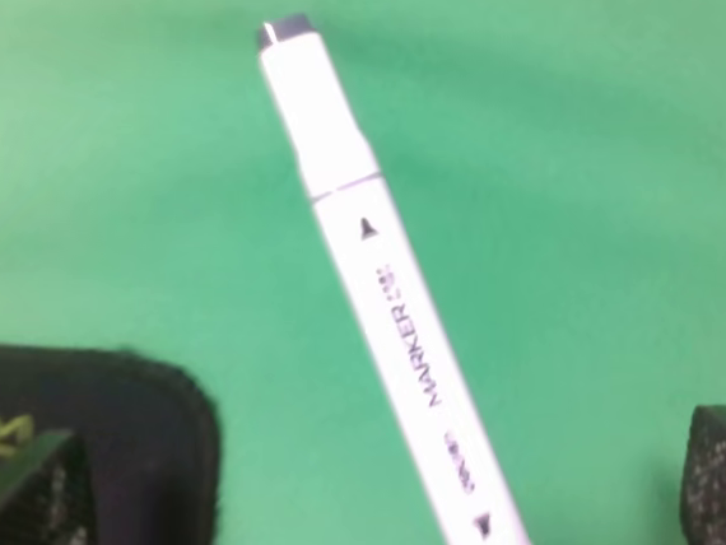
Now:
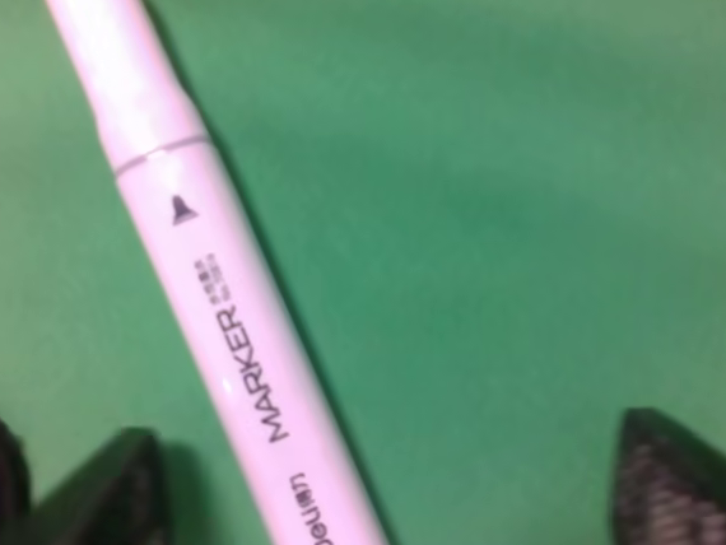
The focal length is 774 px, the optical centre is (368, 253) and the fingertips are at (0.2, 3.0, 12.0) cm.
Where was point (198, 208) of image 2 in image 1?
[378, 228]
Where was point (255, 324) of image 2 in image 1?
[419, 317]
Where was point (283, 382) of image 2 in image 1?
[438, 362]
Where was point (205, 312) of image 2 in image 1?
[383, 307]
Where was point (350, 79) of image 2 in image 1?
[479, 125]
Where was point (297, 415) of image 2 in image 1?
[448, 387]
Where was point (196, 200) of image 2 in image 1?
[378, 222]
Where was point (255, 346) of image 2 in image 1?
[418, 335]
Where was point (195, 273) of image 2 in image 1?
[376, 277]
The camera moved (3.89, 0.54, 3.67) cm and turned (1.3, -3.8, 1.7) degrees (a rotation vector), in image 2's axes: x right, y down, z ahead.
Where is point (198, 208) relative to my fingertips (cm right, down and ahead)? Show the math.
In image 1: (378, 228)
Lens distortion: small
Without the rotation = (378, 228) rotated by (-1.3, 3.8, -1.7) degrees = (429, 244)
Parallax in x = 429 - 198 = 231 px
Pixels from centre = 429 - 368 = 61 px
Depth = (focal length * move right - pixels from centre * move ahead) / parallax = (774 * 3.89 - 61 * 3.67) / 231 = (3010.86 - 223.87) / 231 = 2786.99 / 231 = 12.1 cm
Right of the camera = (x - centre x) * depth / focal length = (198 - 368) * 12.1 / 774 = -2.7 cm
Down from the camera = (y - centre y) * depth / focal length = (208 - 253) * 12.1 / 774 = -0.7 cm
From the fingertips = (right, down, depth) - fingertips = (-2.7, -0.7, 12.1) - (0.2, 3.0, 12.0) = (-2.9, -3.7, 0.1) cm
Between the fingers? no
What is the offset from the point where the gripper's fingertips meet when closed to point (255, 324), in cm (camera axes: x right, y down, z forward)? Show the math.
In image 1: (419, 317)
Lens distortion: small
Without the rotation = (419, 317) rotated by (-1.3, 3.8, -1.7) degrees = (473, 333)
Parallax in x = 473 - 255 = 218 px
Pixels from centre = 473 - 368 = 105 px
Depth = (focal length * move right - pixels from centre * move ahead) / parallax = (774 * 3.89 - 105 * 3.67) / 218 = (3010.86 - 385.35) / 218 = 2625.51 / 218 = 12.0 cm
Right of the camera = (x - centre x) * depth / focal length = (255 - 368) * 12.0 / 774 = -1.8 cm
Down from the camera = (y - centre y) * depth / focal length = (324 - 253) * 12.0 / 774 = 1.1 cm
From the fingertips = (right, down, depth) - fingertips = (-1.8, 1.1, 12.0) - (0.2, 3.0, 12.0) = (-2.0, -1.9, 0.0) cm
Between the fingers? maybe
